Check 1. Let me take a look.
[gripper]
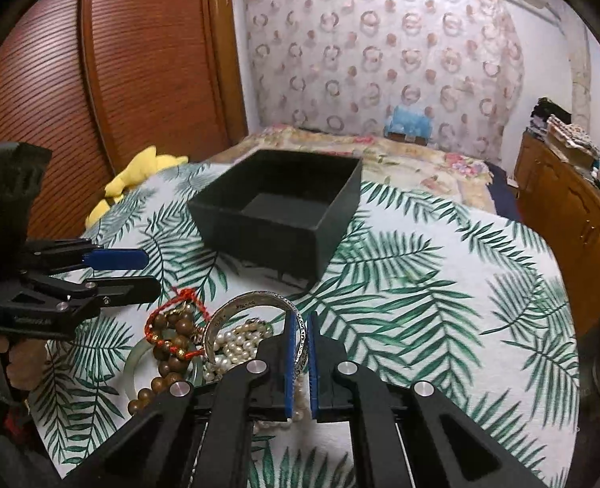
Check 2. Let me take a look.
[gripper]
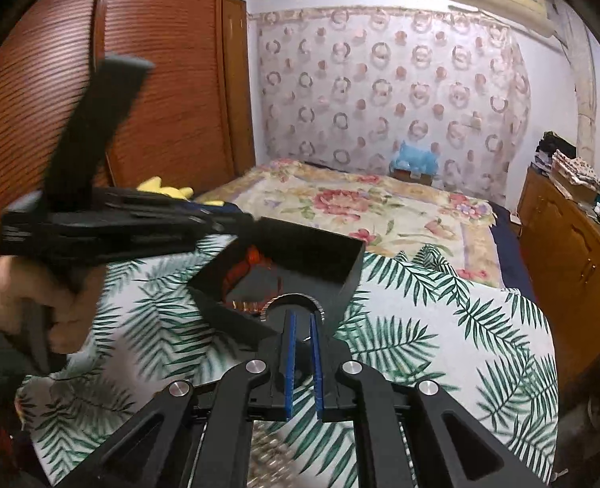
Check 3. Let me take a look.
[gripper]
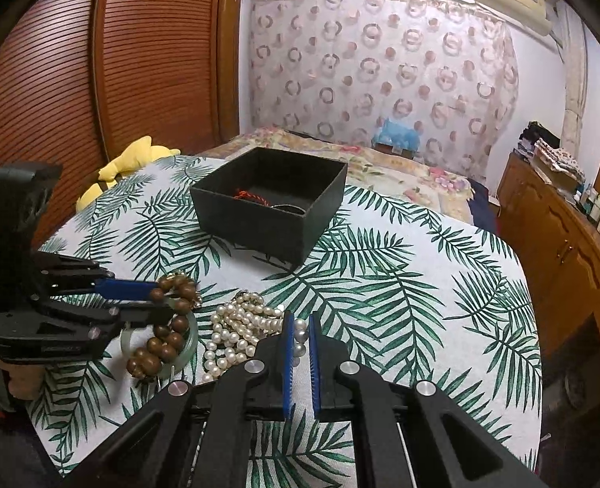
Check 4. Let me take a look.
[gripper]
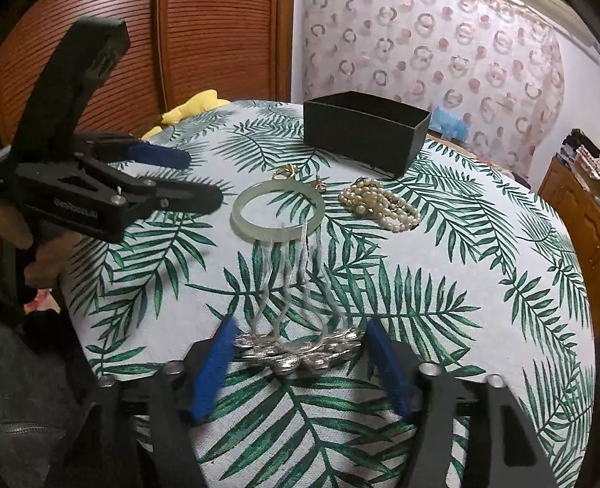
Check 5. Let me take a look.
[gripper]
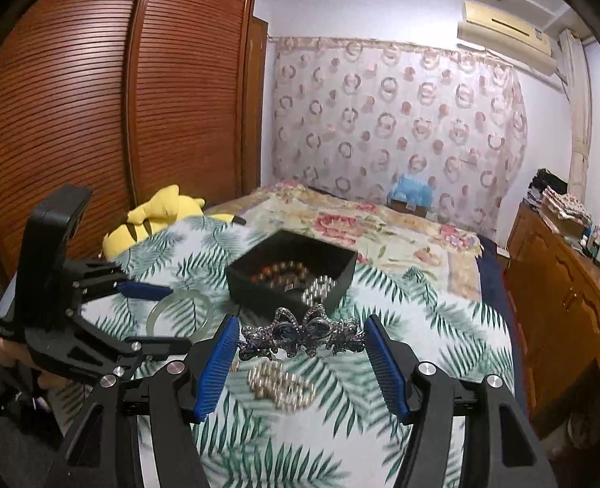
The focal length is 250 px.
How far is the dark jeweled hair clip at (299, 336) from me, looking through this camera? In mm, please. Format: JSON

{"result_mm": 119}

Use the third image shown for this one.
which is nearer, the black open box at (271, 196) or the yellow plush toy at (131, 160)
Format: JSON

{"result": "black open box"}

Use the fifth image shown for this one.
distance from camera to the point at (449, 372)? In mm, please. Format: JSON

{"result_mm": 217}

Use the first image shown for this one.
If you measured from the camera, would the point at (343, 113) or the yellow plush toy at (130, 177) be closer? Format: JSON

{"result": "yellow plush toy at (130, 177)"}

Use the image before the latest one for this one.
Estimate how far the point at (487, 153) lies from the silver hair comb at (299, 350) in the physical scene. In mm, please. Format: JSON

{"result_mm": 2222}

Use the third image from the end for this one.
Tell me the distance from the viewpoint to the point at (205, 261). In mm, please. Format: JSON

{"result_mm": 230}

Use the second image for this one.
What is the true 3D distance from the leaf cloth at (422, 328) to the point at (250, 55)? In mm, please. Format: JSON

{"result_mm": 2534}

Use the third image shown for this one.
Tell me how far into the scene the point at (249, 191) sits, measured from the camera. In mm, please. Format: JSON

{"result_mm": 325}

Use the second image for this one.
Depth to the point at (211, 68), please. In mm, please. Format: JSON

{"result_mm": 1004}

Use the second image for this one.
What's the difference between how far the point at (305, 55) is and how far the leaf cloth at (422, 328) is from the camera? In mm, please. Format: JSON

{"result_mm": 1431}

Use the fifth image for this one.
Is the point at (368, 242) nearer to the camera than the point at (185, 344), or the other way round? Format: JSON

{"result": "point at (185, 344)"}

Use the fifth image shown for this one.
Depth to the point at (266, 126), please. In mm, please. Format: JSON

{"result_mm": 2307}

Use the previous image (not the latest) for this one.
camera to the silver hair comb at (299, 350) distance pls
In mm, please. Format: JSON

{"result_mm": 105}

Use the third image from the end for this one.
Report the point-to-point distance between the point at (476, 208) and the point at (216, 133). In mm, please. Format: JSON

{"result_mm": 1483}

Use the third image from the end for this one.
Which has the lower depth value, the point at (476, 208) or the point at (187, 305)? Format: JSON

{"result": "point at (187, 305)"}

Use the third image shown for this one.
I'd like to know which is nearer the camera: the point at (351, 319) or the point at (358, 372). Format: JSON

{"result": "point at (358, 372)"}

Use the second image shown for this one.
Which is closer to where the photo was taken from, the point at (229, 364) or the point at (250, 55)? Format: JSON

{"result": "point at (229, 364)"}

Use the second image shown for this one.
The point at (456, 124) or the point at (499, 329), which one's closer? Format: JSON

{"result": "point at (499, 329)"}

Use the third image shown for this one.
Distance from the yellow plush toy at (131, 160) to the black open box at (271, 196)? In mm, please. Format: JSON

{"result_mm": 598}

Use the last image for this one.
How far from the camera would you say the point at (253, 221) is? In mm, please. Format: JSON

{"result_mm": 1149}

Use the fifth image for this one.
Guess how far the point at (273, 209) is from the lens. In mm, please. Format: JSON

{"result_mm": 1324}

